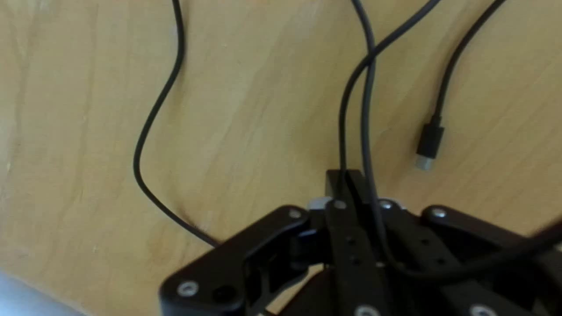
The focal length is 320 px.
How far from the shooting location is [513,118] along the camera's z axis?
161 millimetres

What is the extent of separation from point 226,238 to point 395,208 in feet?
0.390

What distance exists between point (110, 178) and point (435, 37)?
7.96 inches

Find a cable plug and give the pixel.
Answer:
(430, 140)

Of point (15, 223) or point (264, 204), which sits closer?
point (264, 204)

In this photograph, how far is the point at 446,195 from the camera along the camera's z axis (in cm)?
17.8

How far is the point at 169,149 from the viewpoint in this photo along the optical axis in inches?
7.60

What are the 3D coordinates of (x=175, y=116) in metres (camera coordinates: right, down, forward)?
(-0.062, -0.025, 0.186)

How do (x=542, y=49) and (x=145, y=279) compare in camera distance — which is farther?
(x=145, y=279)

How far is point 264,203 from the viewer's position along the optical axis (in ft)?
0.641

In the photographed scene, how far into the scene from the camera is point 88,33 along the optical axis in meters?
0.177

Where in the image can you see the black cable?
(371, 57)

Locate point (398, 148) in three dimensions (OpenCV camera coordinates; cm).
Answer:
(6.2, -0.6, 17.3)

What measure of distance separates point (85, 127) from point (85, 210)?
58 millimetres

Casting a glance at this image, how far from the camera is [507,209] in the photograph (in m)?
0.175

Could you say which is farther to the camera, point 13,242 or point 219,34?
point 13,242

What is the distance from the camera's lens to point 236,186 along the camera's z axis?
0.194 metres

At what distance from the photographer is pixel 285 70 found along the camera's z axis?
169 mm
